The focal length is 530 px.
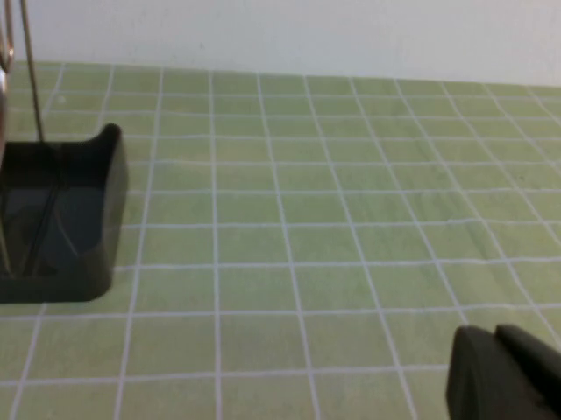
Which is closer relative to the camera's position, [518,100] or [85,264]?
[85,264]

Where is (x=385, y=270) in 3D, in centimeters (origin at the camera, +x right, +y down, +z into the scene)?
(7.7, 3.6, 38.4)

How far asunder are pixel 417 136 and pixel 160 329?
343 millimetres

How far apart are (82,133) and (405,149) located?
0.30 metres

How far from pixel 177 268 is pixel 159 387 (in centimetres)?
9.2

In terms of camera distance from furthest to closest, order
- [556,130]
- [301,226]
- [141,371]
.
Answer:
1. [556,130]
2. [301,226]
3. [141,371]

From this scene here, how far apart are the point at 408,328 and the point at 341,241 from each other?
0.290 ft

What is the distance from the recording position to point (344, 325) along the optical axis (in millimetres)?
341

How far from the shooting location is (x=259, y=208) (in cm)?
42.5

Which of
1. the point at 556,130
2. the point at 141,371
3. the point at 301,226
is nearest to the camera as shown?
the point at 141,371

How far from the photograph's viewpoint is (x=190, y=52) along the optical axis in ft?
1.95

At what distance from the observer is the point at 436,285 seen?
0.38m

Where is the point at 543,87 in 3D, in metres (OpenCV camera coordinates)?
(0.334, -0.170, 0.676)

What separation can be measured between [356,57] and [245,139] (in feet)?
0.66

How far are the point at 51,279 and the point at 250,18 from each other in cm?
37.7

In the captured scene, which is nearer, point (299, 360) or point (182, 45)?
point (299, 360)

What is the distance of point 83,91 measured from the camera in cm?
54.1

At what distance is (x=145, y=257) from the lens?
1.209 feet

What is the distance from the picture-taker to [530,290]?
1.261ft

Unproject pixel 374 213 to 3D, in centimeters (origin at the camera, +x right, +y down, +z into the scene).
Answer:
(7.9, -0.6, 43.5)

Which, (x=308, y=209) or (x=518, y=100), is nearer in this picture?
(x=308, y=209)

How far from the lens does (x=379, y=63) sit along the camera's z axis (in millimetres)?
626

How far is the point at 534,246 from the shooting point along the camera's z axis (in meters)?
0.42
